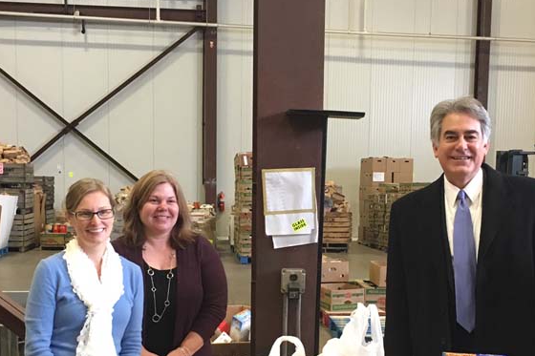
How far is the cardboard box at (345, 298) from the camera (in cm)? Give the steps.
Edges: (320, 296), (364, 296)
Physical span ≈ 37.7 cm
Span in the image = 364 − 320 = 44 px
Focal length ≈ 700 px
Distance = focal length × physical span ÷ span in the image = 700 × 37.7 ÷ 44 = 599.8 cm
